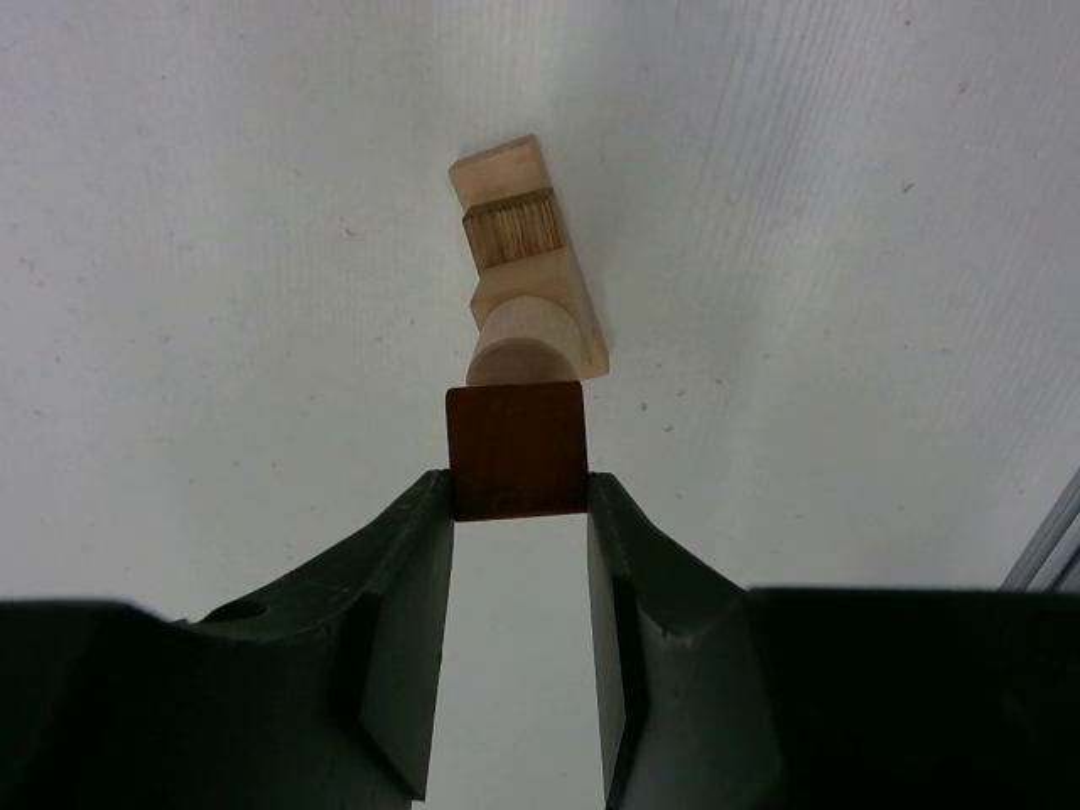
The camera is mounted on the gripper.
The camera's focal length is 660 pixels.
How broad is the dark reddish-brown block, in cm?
3.0 cm
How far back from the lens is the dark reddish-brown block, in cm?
14.6 cm
